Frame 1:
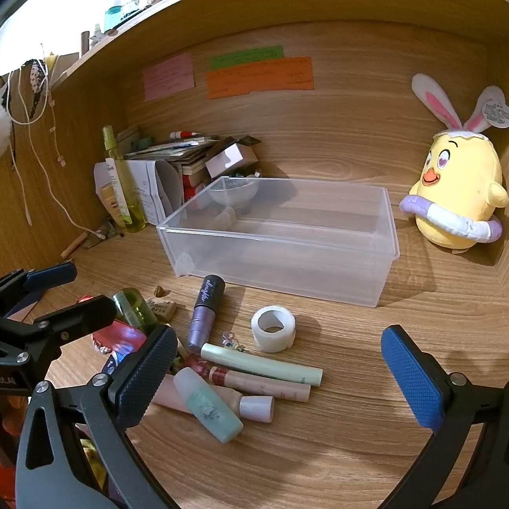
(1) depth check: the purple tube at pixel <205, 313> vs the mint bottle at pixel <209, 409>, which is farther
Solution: purple tube
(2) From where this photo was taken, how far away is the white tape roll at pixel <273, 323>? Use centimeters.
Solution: 23.2
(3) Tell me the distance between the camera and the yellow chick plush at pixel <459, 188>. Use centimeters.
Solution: 22.7
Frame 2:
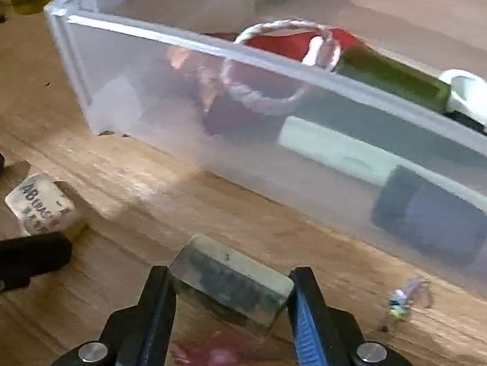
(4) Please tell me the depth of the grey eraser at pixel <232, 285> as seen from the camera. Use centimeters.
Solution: 10.8
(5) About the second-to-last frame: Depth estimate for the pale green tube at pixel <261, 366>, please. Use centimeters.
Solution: 18.5
